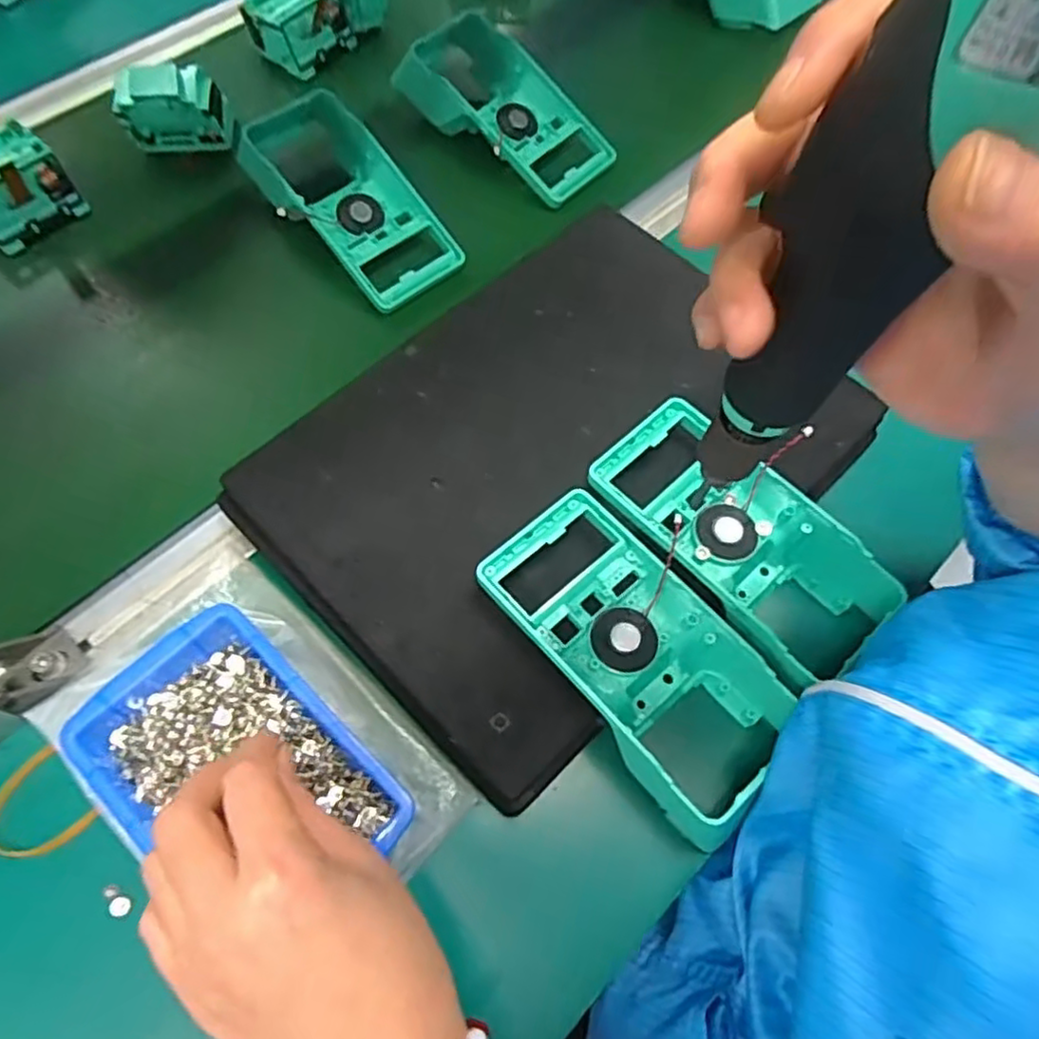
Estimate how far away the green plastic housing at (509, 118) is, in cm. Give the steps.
Opposite edges: (424, 36), (581, 192)
Actual size: about 18.0 cm
Size in pixels = sqrt((581 - 424)^2 + (192 - 36)^2) = 221 px
Focal length: about 670 px
Depth = focal length * actual size / size in pixels = 670 * 18.0 / 221 = 54.6 cm
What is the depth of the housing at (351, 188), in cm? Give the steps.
Opposite edges: (274, 112), (423, 294)
Actual size: about 17.6 cm
Size in pixels = sqrt((423 - 274)^2 + (294 - 112)^2) = 235 px
Depth = focal length * actual size / size in pixels = 670 * 17.6 / 235 = 50.2 cm
